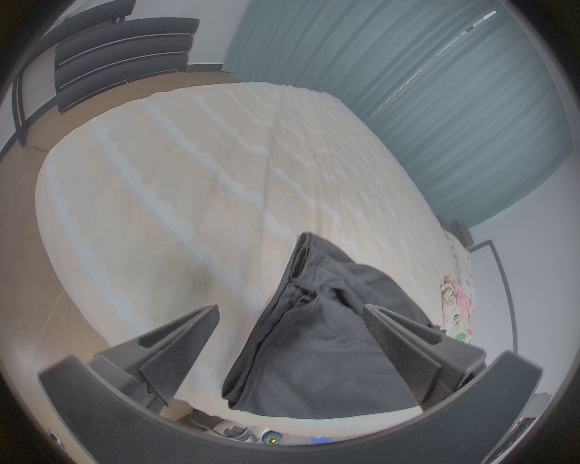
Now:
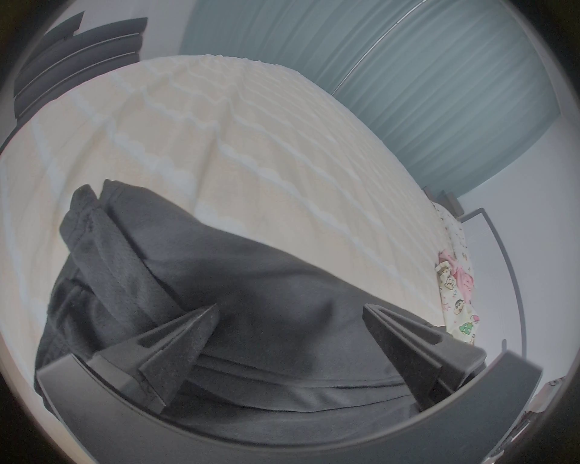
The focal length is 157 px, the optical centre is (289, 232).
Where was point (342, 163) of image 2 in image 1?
[387, 203]
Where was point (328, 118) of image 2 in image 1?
[373, 158]
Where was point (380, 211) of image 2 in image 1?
[407, 240]
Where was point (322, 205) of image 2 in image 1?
[381, 236]
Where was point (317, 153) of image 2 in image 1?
[375, 197]
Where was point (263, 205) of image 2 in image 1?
[360, 236]
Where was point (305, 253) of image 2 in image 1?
[377, 263]
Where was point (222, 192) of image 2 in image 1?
[344, 226]
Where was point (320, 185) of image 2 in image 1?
[379, 222]
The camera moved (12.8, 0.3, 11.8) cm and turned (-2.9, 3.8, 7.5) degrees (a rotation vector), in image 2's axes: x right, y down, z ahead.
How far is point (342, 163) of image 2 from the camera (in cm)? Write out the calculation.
Match in image 1: (387, 203)
Lens distortion: too large to triangulate
Depth by eye ≈ 28.4 cm
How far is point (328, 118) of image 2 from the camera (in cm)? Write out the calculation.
Match in image 1: (373, 158)
Lens distortion: too large to triangulate
Depth by eye ≈ 41.2 cm
